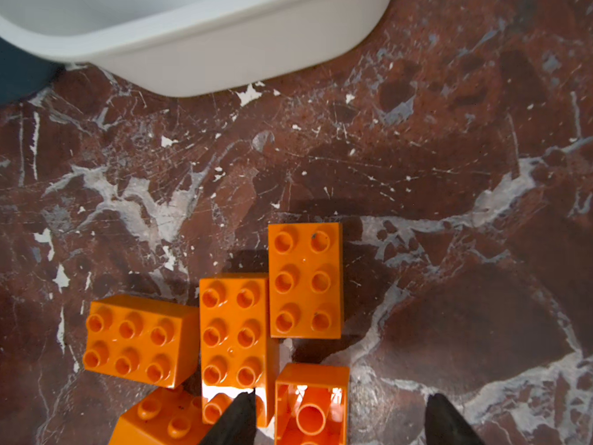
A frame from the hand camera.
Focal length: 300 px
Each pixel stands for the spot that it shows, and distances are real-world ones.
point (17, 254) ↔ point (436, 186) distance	23 cm
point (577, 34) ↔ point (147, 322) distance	23 cm
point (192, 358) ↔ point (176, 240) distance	6 cm
